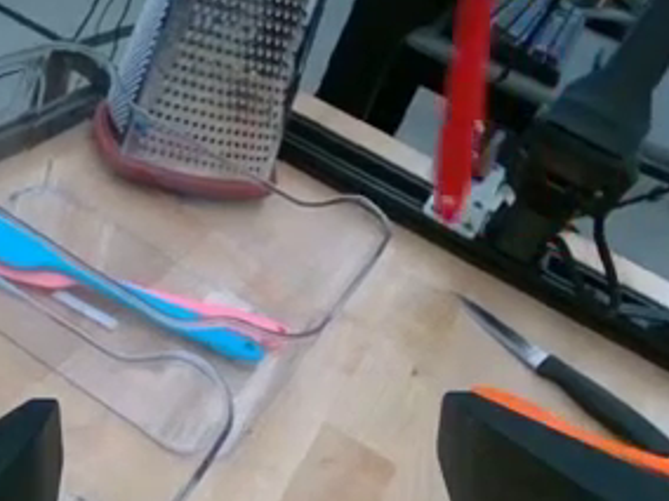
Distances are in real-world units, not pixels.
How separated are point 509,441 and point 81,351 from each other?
1.198 ft

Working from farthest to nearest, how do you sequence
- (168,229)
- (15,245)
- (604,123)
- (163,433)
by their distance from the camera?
(604,123) → (168,229) → (15,245) → (163,433)

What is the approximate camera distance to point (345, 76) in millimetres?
1075

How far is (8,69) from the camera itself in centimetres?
49.9

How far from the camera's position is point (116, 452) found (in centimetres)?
37.3

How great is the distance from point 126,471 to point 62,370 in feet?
0.24

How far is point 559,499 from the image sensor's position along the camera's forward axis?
3.25 inches

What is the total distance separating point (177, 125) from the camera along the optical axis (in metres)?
0.57

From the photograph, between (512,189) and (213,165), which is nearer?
(213,165)

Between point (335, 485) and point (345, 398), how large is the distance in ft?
0.24

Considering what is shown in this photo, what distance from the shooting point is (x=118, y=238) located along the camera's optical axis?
1.696ft

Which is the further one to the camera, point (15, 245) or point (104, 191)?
point (104, 191)

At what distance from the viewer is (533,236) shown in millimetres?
693

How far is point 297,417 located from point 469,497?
0.36 meters

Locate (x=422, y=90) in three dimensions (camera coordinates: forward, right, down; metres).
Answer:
(1.070, 0.110, -0.212)

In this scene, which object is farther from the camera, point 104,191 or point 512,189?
point 512,189

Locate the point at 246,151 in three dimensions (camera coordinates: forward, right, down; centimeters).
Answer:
(60.4, -7.1, -7.8)

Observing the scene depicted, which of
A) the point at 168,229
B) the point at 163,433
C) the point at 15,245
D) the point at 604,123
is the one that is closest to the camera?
the point at 163,433

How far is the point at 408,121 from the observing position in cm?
108.1

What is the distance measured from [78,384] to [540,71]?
0.79 metres

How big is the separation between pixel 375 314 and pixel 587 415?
0.541 feet

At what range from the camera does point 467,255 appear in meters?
0.70

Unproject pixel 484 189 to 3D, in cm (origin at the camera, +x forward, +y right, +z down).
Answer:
(74.9, 13.2, -5.5)
